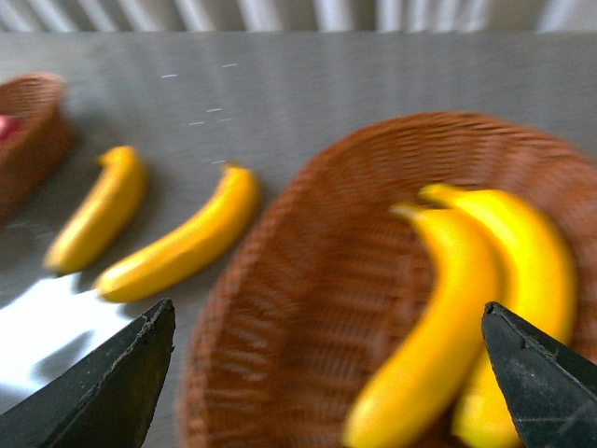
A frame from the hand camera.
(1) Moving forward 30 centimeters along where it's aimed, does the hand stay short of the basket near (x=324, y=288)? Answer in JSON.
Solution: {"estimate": false}
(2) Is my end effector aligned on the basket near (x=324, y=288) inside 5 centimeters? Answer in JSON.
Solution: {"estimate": false}
